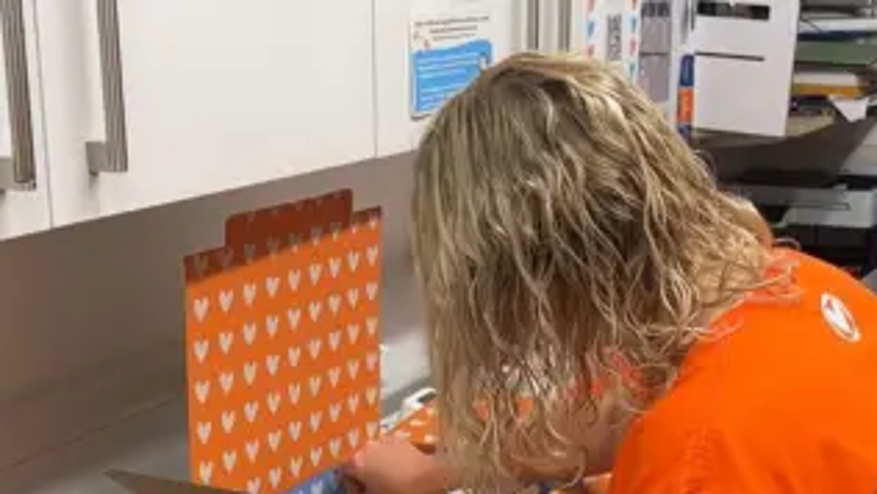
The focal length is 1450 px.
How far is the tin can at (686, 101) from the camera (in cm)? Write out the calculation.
Edges: (687, 53), (683, 134)
Physical size ≈ 13.3 cm
Size in pixels = √((687 - 683)² + (134 - 53)²) = 81 px
Depth = focal length · physical size / size in pixels = 1450 · 13.3 / 81 = 238.1 cm
